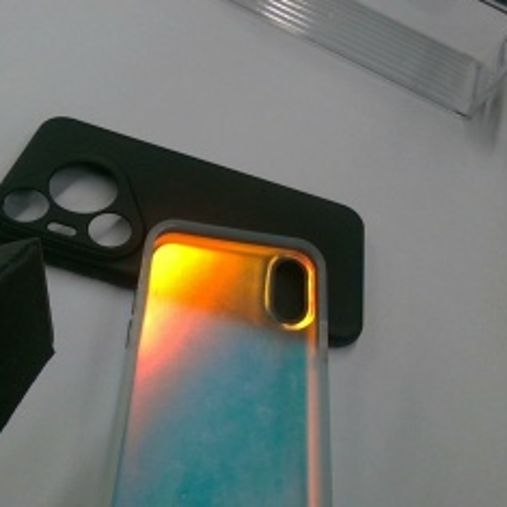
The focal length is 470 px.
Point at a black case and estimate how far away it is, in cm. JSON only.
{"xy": [206, 210], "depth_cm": 21.4}
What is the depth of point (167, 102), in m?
0.27
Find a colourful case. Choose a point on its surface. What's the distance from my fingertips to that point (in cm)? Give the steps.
Where the fingertips would meet: at (272, 256), depth ≈ 11.2 cm
Colourful case: at (227, 367), depth ≈ 18.0 cm
Forward = object depth - fingertip depth = 18.0 - 11.2 = 6.8 cm
Right of the fingertips ≈ -1.1 cm
Down from the fingertips ≈ 4.4 cm
Straight-line distance = sqrt(forward^2 + right^2 + down^2) = sqrt(6.8^2 + (-1.1)^2 + 4.4^2) = 8.2 cm
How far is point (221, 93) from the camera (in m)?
0.28
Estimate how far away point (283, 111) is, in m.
0.28
